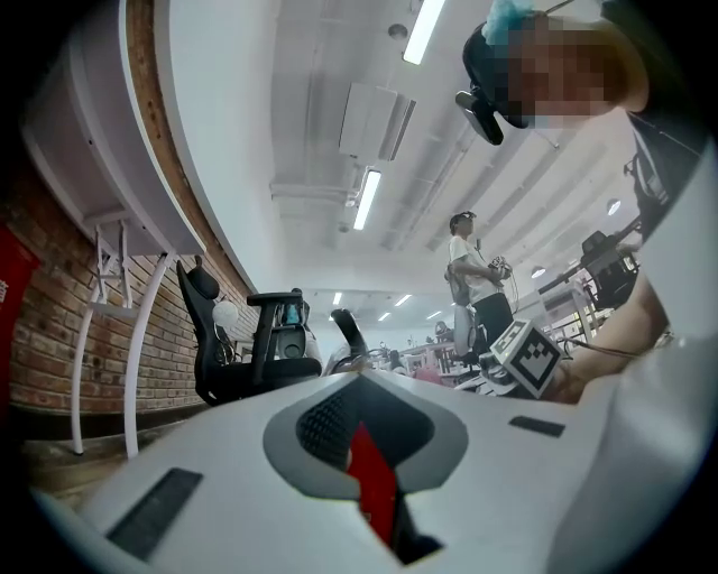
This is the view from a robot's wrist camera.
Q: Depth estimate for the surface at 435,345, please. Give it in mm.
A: Approximately 3085 mm.
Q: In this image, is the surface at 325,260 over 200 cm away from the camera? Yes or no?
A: Yes.
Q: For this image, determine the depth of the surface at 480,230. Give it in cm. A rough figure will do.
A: Approximately 361 cm.
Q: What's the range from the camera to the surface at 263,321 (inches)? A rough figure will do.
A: Approximately 24 in.
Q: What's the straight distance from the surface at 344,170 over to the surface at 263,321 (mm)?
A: Approximately 2559 mm.
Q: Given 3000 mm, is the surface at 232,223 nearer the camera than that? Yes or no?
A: Yes.
